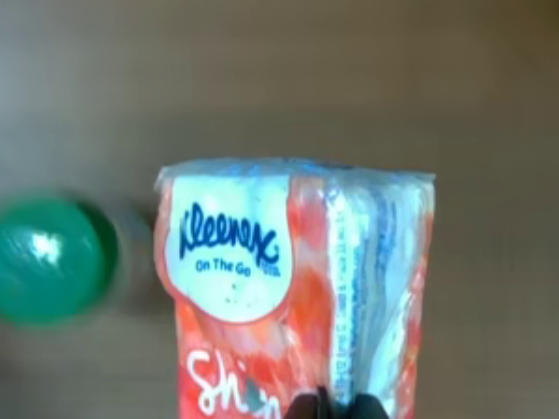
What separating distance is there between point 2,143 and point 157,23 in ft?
0.402

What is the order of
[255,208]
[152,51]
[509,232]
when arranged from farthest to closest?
[152,51] > [509,232] > [255,208]

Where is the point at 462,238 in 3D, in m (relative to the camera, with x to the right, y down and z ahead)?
(0.111, 0.017, 0.356)

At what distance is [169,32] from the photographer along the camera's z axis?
0.382 meters

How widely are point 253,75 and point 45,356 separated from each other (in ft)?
0.706

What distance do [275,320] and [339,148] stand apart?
27.5 cm

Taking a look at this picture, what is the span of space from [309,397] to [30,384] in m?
0.349

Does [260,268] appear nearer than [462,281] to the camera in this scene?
Yes

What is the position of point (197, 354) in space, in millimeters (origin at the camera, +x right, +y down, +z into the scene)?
(-15, 27, 113)

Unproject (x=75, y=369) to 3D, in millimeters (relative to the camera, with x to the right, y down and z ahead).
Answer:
(-124, 98, 387)

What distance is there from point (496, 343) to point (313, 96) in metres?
0.185

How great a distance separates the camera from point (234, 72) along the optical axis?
14.81 inches

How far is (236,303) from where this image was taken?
0.105 m

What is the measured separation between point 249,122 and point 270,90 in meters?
0.023

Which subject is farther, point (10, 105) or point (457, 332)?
point (10, 105)

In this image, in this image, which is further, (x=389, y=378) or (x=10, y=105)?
(x=10, y=105)

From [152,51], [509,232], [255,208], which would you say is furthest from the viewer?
[152,51]

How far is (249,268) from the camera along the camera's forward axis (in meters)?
0.102

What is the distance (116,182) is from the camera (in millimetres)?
384

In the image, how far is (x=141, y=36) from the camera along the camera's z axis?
38.4 centimetres

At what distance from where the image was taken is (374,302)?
97 mm

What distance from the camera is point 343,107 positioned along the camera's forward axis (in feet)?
1.204

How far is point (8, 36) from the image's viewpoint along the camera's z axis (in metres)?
0.396
